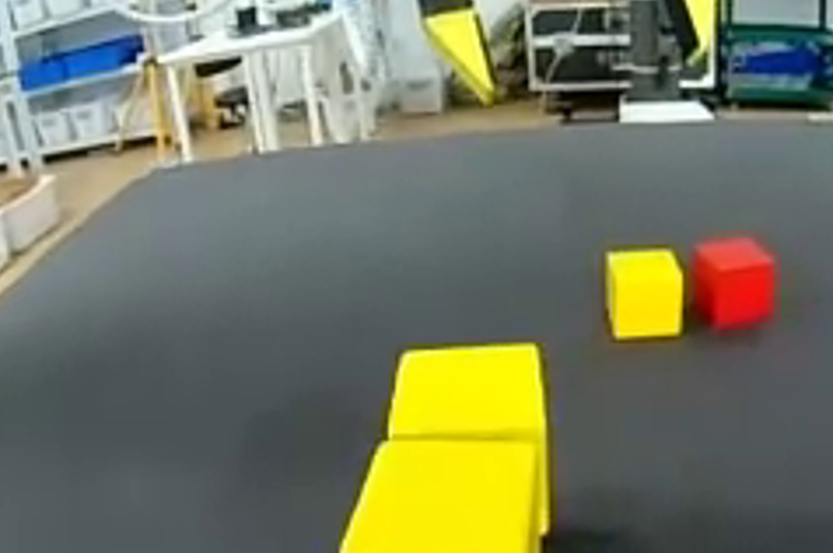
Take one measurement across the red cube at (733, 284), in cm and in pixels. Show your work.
Physical size ≈ 4.2 cm
Edge pixels: (733, 239), (733, 327)
Size in pixels = 327 - 239 = 88 px
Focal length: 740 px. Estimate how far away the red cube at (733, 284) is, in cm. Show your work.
Depth = focal length * physical size / size in pixels = 740 * 4.2 / 88 = 35.3 cm
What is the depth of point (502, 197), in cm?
50.0
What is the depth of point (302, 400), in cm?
30.3
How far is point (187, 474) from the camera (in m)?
0.262
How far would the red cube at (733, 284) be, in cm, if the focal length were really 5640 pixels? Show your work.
Depth = focal length * physical size / size in pixels = 5640 * 4.2 / 88 = 269.2 cm
